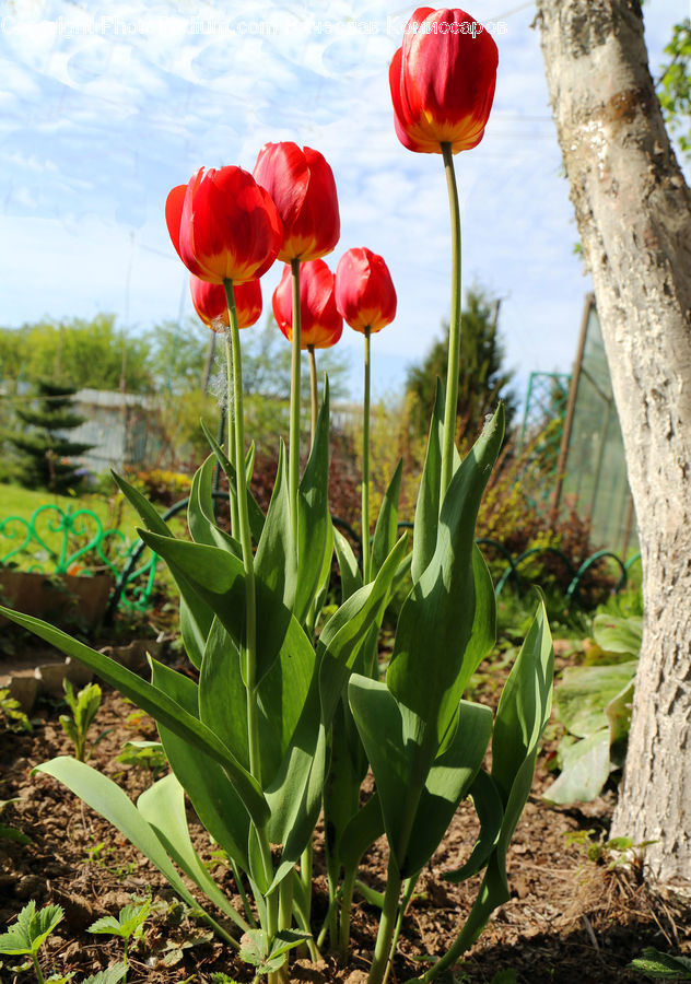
Prompt: Range to the surface at (572, 67)? Report lengths in inches.
Response: 36.1 inches

Prompt: which is nearer, the small green plant located at (609, 848) or the long green leaf located at (445, 598)
Response: The long green leaf

Prompt: what depth is the red tulip flower located at (443, 81) at
Report lengths in inches.
Response: 20.1 inches

Prompt: Roughly how far is the green flower stem located at (245, 534) from the small green plant located at (609, 848) in the actual scene? Report lengths in inches.
Response: 19.7 inches

Prompt: Find the depth of the surface at (418, 653). Report lengths in inches.
Response: 20.9 inches

